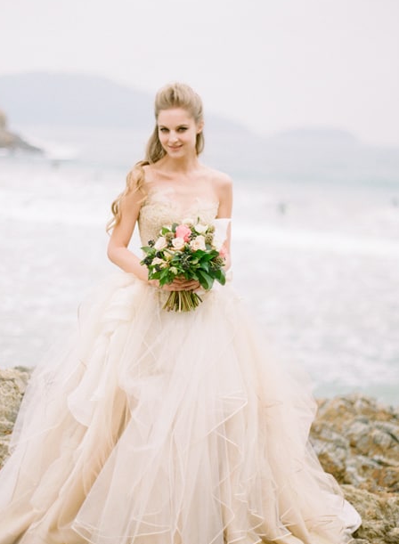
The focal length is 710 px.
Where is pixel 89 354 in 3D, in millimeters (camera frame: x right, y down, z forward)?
(-409, 308, 2633)

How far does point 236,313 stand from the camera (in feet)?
8.89

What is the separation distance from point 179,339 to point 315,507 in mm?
823

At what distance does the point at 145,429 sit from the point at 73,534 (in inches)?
17.1

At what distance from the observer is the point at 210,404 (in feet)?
8.05

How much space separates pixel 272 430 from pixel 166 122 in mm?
1215

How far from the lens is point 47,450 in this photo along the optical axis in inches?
101

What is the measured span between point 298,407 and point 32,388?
1025 millimetres

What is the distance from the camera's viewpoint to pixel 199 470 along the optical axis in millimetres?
2394

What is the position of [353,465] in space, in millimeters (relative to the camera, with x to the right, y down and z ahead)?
(828, 1043, 3898)

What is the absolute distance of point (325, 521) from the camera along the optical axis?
8.89 feet

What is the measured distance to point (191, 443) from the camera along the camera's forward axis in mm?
2402

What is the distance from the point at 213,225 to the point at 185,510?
0.99 m

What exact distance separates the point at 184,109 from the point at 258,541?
158cm

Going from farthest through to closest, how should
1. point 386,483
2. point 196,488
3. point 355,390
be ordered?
point 355,390, point 386,483, point 196,488

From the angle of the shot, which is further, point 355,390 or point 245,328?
point 355,390

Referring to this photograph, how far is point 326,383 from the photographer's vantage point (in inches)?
268

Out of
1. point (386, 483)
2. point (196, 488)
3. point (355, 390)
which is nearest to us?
point (196, 488)

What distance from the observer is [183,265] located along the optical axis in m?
2.44

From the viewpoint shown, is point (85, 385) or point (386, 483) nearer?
point (85, 385)

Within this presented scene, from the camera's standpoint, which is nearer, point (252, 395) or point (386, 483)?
point (252, 395)

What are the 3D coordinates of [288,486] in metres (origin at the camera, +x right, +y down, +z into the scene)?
(0.32, 0.77, 2.58)

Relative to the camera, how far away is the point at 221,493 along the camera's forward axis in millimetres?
2430
